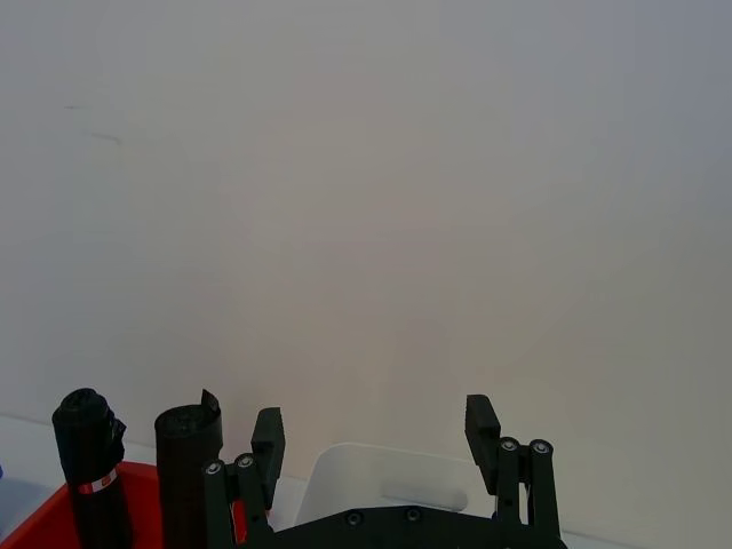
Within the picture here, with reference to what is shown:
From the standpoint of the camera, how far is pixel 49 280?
0.477m

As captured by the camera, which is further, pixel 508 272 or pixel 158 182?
pixel 158 182

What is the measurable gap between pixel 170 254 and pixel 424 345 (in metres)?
0.262

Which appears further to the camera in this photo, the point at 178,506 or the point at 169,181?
the point at 169,181

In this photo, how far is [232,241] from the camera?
0.425 metres

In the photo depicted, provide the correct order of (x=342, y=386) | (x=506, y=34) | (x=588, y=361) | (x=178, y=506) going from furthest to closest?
1. (x=342, y=386)
2. (x=588, y=361)
3. (x=178, y=506)
4. (x=506, y=34)

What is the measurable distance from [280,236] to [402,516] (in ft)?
1.085

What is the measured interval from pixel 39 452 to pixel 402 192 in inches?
19.74

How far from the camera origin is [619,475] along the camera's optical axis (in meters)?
0.435

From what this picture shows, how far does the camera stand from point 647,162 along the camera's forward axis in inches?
13.13

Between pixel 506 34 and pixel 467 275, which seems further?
pixel 467 275

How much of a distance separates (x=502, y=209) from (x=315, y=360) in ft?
0.754

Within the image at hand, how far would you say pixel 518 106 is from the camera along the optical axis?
0.339 metres

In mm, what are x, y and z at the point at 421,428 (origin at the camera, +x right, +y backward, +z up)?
(59, -458, -156)

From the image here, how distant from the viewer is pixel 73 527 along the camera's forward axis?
1.262 ft

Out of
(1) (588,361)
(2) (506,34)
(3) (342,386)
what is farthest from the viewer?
(3) (342,386)

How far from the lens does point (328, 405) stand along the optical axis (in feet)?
1.535

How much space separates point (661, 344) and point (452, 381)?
182mm

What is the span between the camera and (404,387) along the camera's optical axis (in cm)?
44.4

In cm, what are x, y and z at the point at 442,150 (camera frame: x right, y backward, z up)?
(6.3, -36.1, 10.0)

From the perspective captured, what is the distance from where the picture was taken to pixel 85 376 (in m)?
0.513

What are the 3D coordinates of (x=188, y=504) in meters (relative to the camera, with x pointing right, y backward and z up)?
(-0.136, -0.347, -0.179)

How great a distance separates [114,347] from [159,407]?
8.4 cm
